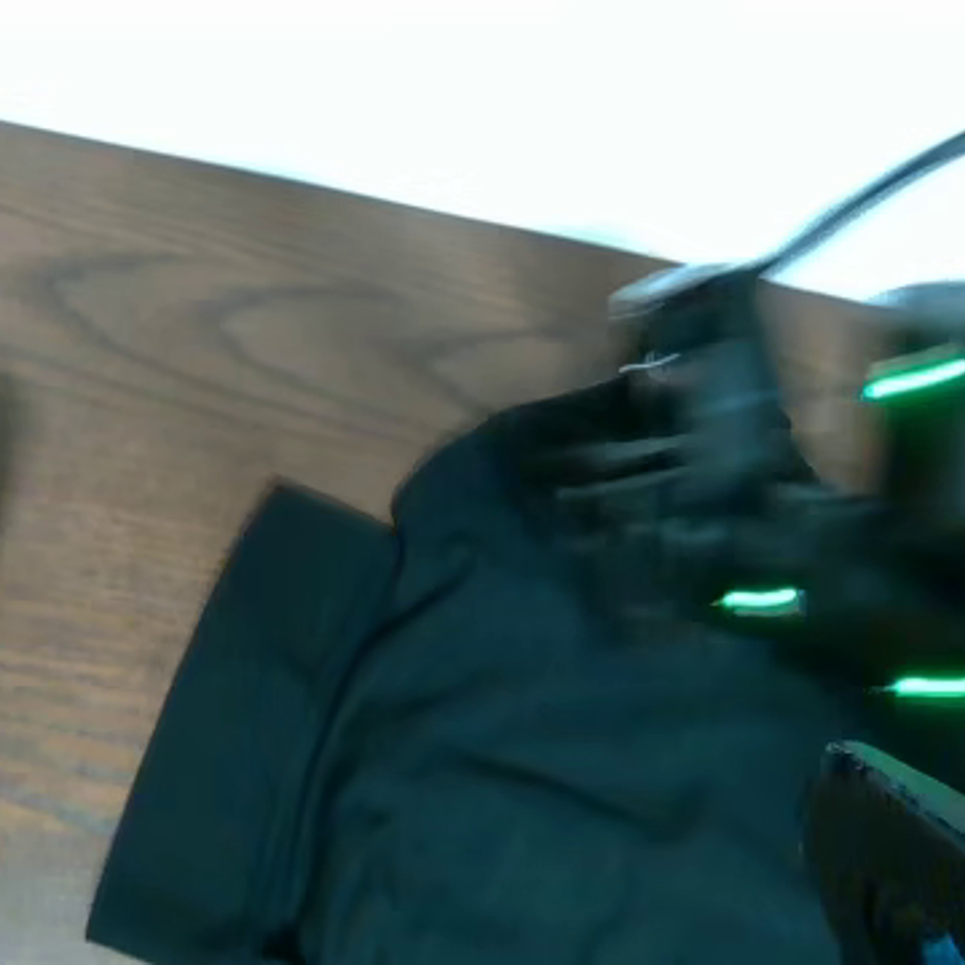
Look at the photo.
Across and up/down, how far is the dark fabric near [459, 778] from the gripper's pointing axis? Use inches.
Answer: It's 1.1 inches to the right and 8.9 inches down in the gripper's frame.
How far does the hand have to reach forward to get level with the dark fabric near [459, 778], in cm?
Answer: The dark fabric near [459, 778] is 22.8 centimeters ahead.
